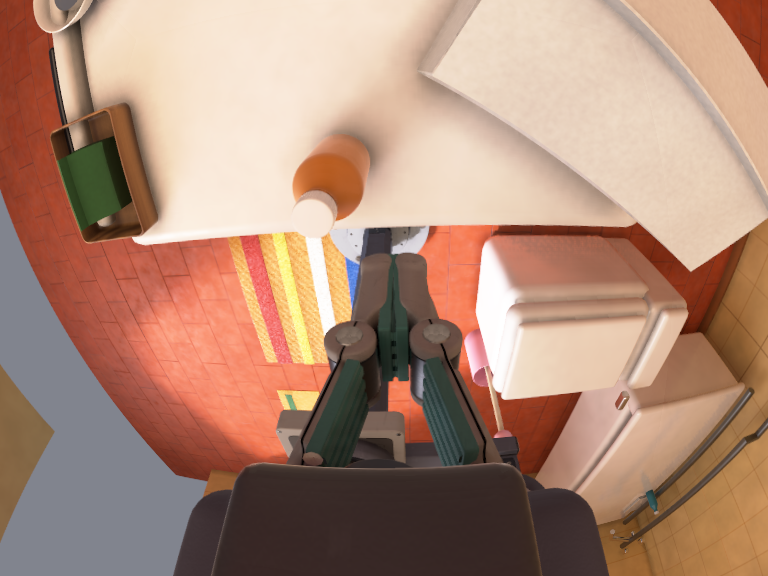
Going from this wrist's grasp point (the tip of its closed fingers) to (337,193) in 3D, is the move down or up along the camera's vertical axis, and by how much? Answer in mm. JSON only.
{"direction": "up", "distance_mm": 74}

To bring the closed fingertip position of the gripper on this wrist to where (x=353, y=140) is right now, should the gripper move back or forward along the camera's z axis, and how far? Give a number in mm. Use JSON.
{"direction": "forward", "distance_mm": 195}

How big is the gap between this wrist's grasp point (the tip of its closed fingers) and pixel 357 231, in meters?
1.108

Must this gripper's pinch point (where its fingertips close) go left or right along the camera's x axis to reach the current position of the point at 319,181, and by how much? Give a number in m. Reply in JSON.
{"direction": "left", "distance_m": 0.051}

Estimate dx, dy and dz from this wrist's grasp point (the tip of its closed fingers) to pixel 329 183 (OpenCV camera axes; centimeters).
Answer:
(-4.4, -8.1, 12.3)

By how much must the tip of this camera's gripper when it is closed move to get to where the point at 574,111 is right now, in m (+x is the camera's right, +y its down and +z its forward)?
(0.108, -0.108, 0.042)

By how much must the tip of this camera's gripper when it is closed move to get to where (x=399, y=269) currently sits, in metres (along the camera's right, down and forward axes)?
(0.002, -0.011, -0.006)

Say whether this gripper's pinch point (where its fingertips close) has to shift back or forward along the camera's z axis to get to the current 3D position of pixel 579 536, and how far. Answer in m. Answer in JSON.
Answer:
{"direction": "back", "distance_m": 0.095}

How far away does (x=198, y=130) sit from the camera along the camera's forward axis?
33.9 centimetres

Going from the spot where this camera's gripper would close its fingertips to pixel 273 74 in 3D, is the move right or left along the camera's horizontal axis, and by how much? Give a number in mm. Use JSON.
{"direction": "left", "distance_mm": 113}

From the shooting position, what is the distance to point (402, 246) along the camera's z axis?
1.251 metres

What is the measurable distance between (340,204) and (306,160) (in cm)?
4.8

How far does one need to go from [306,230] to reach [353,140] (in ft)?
0.448

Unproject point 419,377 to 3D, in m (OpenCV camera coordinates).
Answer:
(0.010, 0.026, 0.103)

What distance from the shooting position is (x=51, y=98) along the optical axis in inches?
37.95

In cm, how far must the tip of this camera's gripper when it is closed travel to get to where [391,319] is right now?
2.6

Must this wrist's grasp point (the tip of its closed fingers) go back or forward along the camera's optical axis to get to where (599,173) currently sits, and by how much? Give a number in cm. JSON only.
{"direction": "forward", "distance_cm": 7.0}

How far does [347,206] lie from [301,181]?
0.041 m

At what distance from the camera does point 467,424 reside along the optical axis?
3.01 inches

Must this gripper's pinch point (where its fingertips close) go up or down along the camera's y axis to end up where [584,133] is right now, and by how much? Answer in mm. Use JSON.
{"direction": "up", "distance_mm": 99}
